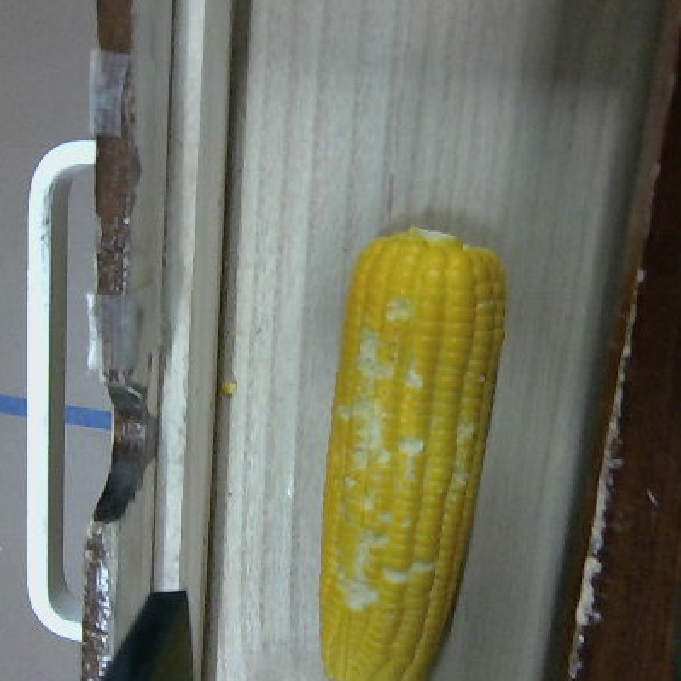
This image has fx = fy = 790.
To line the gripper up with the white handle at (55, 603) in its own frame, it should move 118 mm to the left and 51 mm down.
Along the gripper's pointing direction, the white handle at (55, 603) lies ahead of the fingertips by 102 mm.
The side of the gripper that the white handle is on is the left.
